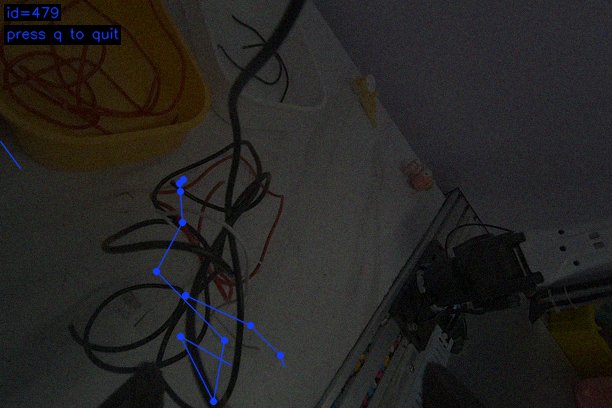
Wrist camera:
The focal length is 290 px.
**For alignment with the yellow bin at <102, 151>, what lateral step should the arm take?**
Left by 0.152 meters

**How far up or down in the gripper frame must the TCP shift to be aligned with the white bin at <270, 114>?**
Up by 0.027 meters

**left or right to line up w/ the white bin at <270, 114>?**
Left

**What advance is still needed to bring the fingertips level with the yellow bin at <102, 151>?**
0.173 meters

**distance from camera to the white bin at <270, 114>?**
0.365 meters

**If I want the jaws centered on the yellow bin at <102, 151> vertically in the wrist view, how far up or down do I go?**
Up by 0.024 meters

